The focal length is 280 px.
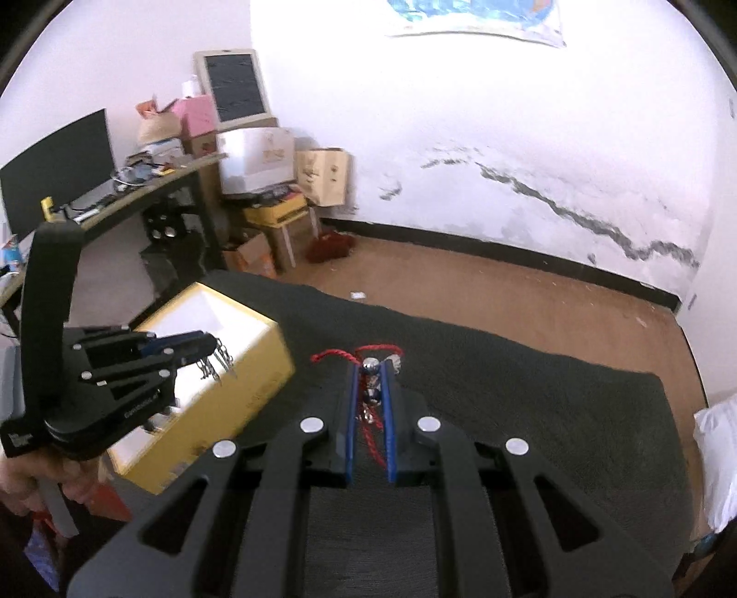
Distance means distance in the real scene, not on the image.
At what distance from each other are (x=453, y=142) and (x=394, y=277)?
778 mm

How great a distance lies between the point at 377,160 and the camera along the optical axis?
1472 millimetres

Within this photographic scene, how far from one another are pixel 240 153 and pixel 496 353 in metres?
1.370

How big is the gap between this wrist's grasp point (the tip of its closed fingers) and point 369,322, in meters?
0.391

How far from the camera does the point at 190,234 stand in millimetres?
1059

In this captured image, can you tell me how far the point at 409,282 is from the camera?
1391 millimetres

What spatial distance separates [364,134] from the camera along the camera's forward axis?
1401 millimetres

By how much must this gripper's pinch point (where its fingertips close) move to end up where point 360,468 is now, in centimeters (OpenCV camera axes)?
(-1.5, 17.3, 17.7)

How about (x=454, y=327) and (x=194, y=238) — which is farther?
(x=194, y=238)

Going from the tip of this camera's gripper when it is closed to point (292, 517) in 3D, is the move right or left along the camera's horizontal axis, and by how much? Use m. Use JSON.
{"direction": "left", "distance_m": 0.018}

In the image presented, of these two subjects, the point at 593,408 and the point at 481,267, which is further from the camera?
the point at 481,267

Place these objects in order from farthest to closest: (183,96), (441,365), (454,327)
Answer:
(183,96) > (454,327) > (441,365)

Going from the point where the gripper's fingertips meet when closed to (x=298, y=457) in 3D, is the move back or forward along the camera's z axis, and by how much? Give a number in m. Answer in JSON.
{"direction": "back", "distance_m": 0.065}

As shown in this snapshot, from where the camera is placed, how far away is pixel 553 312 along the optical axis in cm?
111.8

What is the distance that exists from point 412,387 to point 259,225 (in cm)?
132.1

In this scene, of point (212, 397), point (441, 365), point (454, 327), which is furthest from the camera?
point (454, 327)

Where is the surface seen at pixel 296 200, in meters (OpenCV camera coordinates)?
(-0.395, -0.531, 1.383)

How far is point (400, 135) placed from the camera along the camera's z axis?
132.7cm

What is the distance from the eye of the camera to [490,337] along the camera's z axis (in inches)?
18.23

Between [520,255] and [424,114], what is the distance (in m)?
0.922

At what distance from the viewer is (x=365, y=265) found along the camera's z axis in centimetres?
153.2

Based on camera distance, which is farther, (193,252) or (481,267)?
(481,267)

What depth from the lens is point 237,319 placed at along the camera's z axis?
0.450m

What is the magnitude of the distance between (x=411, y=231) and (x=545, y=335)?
980 millimetres

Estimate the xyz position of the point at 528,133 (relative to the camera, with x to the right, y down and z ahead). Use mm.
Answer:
(760, -815, 1024)

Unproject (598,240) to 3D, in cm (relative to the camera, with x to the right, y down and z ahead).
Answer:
(122.0, -32.5, 112.0)

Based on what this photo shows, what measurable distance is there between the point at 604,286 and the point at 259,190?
6.516 ft
